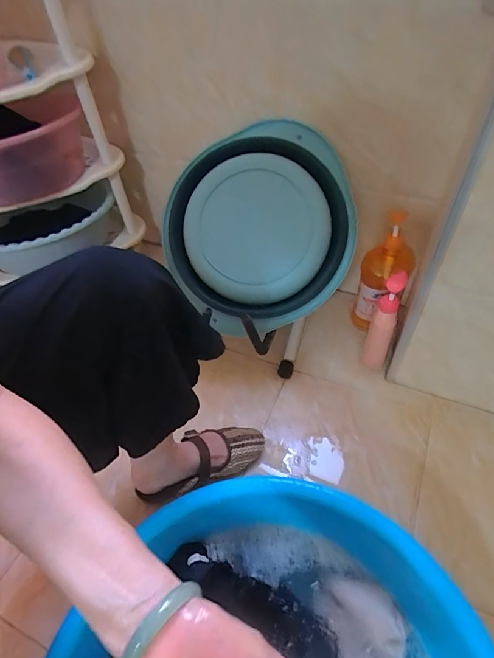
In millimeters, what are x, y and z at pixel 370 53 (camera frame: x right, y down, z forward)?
(213, -473, 654)

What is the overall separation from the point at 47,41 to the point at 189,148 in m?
0.342

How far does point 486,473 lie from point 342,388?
0.939ft

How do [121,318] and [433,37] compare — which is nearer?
[121,318]

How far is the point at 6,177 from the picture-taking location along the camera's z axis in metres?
0.751

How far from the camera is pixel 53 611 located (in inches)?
23.04

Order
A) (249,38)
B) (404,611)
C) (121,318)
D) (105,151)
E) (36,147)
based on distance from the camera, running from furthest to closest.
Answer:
(105,151), (36,147), (249,38), (404,611), (121,318)

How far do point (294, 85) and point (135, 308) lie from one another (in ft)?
1.831

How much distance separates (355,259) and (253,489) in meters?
0.562

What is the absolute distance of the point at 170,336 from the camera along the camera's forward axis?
1.343ft

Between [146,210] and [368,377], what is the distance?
73.2 centimetres

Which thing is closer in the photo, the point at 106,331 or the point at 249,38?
the point at 106,331

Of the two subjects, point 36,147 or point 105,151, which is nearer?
point 36,147

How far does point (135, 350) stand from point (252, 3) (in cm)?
58.6

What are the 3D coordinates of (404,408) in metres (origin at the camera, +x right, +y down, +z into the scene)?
(0.314, 0.158, 0.756)

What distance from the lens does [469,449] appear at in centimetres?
68.4

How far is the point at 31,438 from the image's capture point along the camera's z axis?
299 millimetres

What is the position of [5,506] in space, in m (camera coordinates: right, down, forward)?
(-0.174, 0.128, 0.274)

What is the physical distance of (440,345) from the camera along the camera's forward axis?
2.229 ft

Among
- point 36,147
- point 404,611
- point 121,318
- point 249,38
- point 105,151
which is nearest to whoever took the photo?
point 121,318

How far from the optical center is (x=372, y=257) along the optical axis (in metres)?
0.787

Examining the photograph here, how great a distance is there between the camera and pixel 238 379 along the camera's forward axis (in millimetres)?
821

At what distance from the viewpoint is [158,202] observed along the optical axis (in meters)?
1.012
